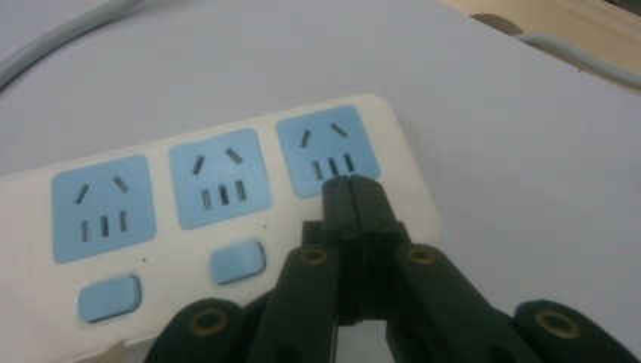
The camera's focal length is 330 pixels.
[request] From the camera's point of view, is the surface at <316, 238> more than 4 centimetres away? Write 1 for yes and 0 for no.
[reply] 1
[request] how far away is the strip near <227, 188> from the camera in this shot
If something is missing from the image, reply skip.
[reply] 12.2 centimetres.
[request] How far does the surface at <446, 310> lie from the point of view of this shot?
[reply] 5.6 centimetres.
